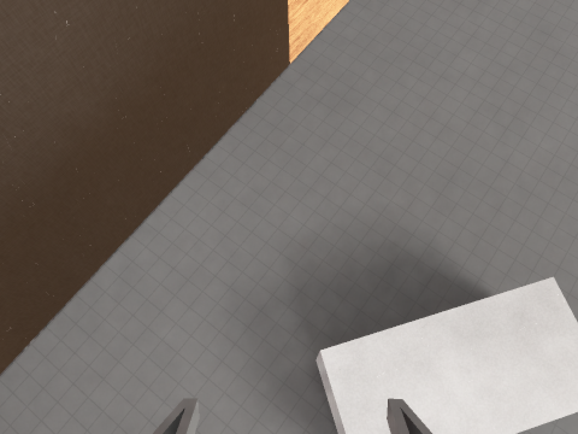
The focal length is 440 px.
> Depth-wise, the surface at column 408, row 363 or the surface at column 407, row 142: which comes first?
The surface at column 408, row 363.
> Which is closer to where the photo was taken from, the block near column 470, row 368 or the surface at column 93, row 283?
The block near column 470, row 368.
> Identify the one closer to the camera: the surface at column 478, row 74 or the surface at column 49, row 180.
The surface at column 478, row 74.
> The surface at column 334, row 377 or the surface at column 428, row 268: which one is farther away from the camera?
The surface at column 428, row 268.
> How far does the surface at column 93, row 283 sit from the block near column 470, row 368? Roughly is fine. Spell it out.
Nineteen centimetres.
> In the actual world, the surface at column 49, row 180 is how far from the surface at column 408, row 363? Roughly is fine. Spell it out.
Sixty-three centimetres.
